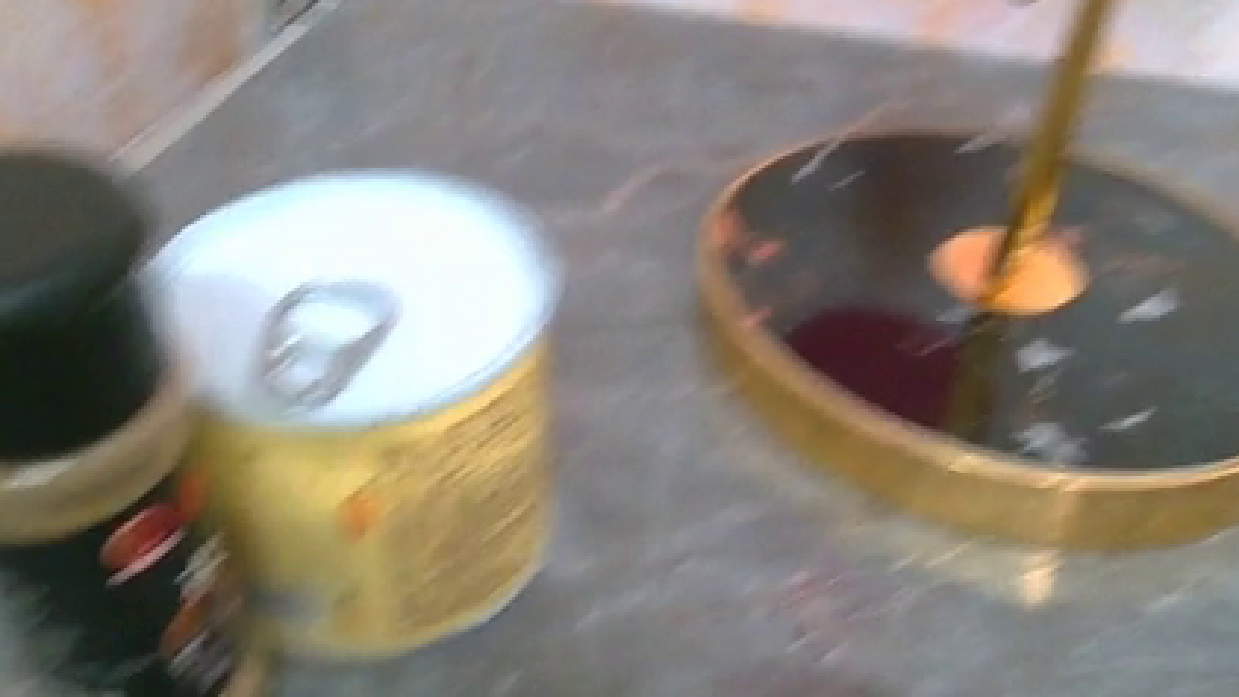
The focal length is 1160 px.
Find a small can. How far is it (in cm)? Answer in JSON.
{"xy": [392, 401], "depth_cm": 18.8}
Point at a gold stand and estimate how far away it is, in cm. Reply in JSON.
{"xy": [1025, 313], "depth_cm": 28.0}
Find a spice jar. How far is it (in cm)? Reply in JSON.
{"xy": [39, 445], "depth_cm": 14.7}
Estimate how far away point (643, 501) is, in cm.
25.5
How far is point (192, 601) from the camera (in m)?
0.18
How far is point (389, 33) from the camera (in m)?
0.45
